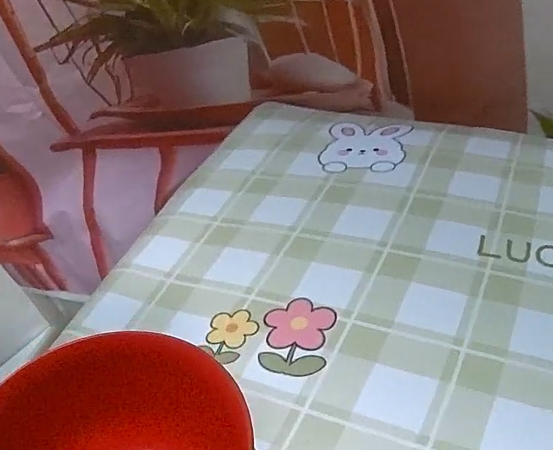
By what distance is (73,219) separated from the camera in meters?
0.755

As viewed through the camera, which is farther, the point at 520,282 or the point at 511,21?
the point at 511,21

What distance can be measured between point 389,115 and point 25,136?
48.8 centimetres

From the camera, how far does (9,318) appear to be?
1092 millimetres

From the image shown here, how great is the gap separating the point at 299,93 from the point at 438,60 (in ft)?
0.513

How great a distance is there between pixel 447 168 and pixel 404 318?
15.9cm

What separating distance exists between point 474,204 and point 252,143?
223 millimetres

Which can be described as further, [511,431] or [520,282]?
[520,282]

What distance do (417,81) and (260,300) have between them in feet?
0.957

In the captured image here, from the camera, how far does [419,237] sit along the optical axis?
0.350m

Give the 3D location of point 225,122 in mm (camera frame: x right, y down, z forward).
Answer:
(-57, -122, 621)

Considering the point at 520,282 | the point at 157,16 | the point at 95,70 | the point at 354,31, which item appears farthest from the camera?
the point at 95,70

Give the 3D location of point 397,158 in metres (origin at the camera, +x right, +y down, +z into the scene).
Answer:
(0.099, -0.057, 0.432)

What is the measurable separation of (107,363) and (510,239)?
0.268 meters

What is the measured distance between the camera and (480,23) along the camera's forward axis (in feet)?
1.386

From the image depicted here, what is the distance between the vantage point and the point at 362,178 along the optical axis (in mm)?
416

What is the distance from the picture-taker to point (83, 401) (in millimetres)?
184

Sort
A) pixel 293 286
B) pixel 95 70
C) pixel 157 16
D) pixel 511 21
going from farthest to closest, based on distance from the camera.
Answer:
pixel 95 70
pixel 157 16
pixel 511 21
pixel 293 286

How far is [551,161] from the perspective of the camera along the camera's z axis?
396 millimetres

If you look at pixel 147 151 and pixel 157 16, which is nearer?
pixel 157 16

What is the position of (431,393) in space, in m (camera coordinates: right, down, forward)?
(0.081, 0.083, 0.257)

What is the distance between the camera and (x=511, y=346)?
268mm

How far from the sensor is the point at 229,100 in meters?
0.594
